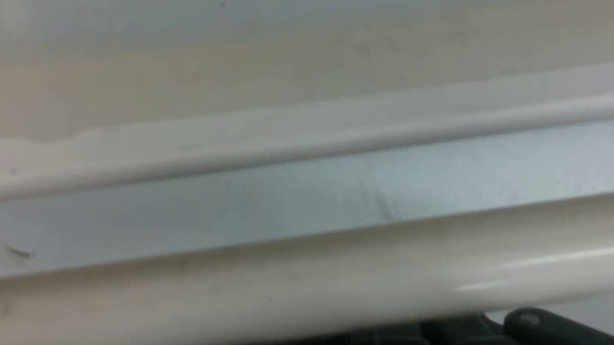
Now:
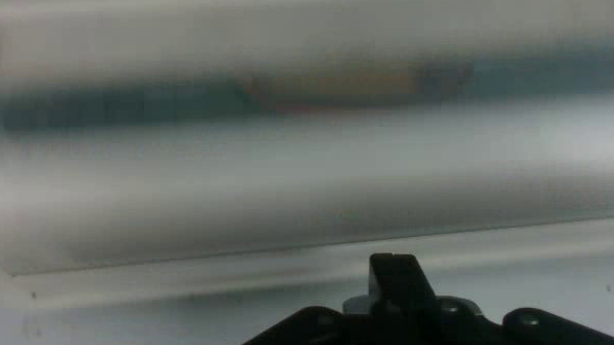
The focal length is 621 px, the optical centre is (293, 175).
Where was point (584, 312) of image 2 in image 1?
out of view
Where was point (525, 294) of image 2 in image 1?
out of view
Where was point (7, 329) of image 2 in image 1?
out of view
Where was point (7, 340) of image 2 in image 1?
out of view
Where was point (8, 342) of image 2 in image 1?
out of view
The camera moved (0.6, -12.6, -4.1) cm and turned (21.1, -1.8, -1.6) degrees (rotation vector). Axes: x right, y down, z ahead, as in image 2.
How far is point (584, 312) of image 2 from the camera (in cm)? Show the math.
Same point in image 1: out of view, so can't triangulate
Depth ≈ 36.9 cm
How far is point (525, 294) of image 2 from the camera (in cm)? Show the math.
Same point in image 1: out of view, so can't triangulate
Depth ≈ 37.7 cm
